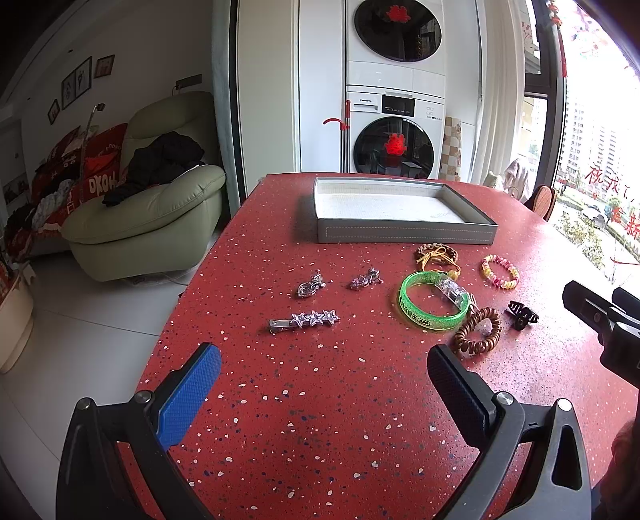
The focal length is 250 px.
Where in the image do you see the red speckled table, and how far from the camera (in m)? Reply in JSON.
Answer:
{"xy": [320, 400], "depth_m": 0.162}

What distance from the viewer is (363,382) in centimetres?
17.2

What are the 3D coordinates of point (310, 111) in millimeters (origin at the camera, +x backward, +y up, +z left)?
(-1179, 921, 68)

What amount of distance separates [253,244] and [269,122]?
91.3cm

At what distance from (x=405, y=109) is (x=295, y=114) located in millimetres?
646

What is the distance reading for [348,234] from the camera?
0.325 m

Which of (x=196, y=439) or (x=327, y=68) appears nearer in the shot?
(x=196, y=439)

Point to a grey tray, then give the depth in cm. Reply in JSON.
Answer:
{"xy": [404, 233], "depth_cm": 32.4}

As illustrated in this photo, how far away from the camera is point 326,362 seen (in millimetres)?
188

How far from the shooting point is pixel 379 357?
19.0 cm

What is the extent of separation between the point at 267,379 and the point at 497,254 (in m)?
0.363

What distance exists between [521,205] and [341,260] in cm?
64.1

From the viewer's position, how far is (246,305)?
0.244 metres

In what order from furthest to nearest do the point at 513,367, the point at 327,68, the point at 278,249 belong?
the point at 327,68 → the point at 278,249 → the point at 513,367

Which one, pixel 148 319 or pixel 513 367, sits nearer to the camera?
pixel 513 367

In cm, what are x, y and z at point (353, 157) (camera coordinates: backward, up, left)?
(-131.5, 67.3, -18.1)

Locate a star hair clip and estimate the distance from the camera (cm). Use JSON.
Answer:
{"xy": [304, 320], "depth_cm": 21.3}

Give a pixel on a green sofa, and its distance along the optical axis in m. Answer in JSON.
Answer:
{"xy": [148, 216], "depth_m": 0.830}

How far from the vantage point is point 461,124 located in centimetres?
118.7

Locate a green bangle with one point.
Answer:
(433,306)

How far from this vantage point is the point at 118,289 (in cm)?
106.6

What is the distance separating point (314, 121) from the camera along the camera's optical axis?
47.85 inches

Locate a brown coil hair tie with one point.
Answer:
(478,332)
